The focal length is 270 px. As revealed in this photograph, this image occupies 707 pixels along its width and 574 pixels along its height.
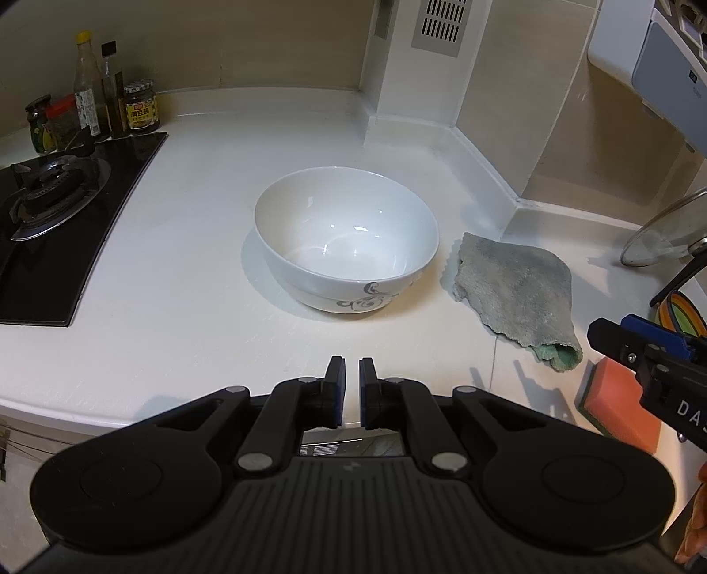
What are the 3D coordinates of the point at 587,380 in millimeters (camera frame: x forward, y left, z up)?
(249, -273, -104)

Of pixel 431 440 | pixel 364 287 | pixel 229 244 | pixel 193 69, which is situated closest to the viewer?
pixel 431 440

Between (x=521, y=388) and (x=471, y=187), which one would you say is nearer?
(x=521, y=388)

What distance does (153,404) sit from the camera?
0.17 metres

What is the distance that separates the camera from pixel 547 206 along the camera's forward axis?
0.34 m

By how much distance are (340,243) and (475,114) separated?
0.37m

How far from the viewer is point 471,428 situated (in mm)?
67

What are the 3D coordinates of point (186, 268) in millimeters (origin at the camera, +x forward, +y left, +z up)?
(254, 171, 25)

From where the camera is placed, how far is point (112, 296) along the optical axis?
0.697 feet

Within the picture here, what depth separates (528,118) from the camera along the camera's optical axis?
282 millimetres

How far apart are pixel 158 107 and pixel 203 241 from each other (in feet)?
1.66

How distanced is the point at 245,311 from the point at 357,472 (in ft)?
0.68

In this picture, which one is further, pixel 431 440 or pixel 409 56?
pixel 409 56

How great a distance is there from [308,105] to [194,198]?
1.335ft

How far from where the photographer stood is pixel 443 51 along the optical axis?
14.25 inches

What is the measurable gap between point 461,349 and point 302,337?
0.14 meters

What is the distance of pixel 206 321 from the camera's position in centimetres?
22.2

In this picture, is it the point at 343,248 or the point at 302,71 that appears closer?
the point at 343,248

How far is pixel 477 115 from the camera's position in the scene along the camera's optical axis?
1.341ft

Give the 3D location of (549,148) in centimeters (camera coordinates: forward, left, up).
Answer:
(26.4, -23.7, 17.8)

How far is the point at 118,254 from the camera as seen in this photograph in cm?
24.5

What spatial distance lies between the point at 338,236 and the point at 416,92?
1.195 feet

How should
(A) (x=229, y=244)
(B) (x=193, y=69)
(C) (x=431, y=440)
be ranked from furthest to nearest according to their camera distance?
(B) (x=193, y=69) → (A) (x=229, y=244) → (C) (x=431, y=440)
